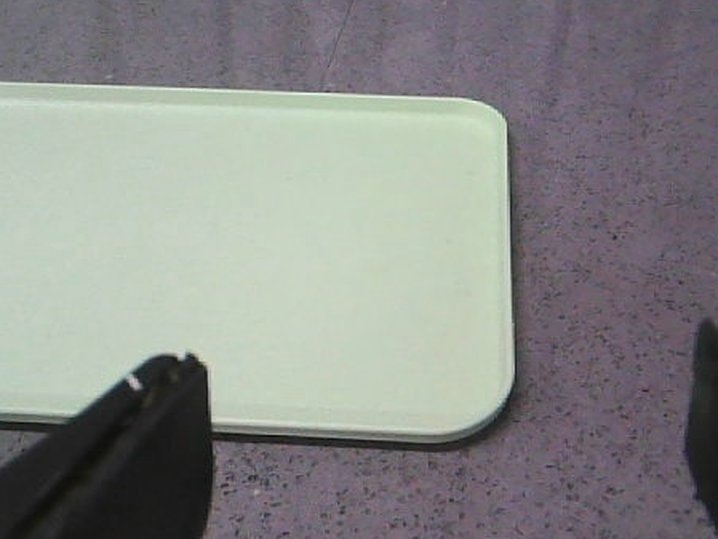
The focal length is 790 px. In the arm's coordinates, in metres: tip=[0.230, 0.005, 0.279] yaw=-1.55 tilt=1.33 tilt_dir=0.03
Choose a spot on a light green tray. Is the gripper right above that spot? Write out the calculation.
Light green tray: at (311, 240)
Spot straight below the gripper: below the image
Gap right in the image ≈ -0.073 m
Gap up in the image ≈ 0.250 m
Image right, in the arm's axes = (cos(yaw), sin(yaw)) = (cos(-1.55), sin(-1.55)) = (0.021, -1.000)
Image up, in the arm's axes = (-sin(yaw), cos(yaw)) = (1.000, 0.021)
Move = gap right × image right + gap up × image up = -0.073 × (0.021, -1.000) + 0.250 × (1.000, 0.021) = (0.248, 0.078) m
Goal = tip + move = (0.230, 0.005) + (0.248, 0.078) = (0.478, 0.083) m
Length of the move = √(0.248² + 0.078²) = 0.260 m
Lined up (within 0.02 m)? 0.260 ≥ 0.02, so no
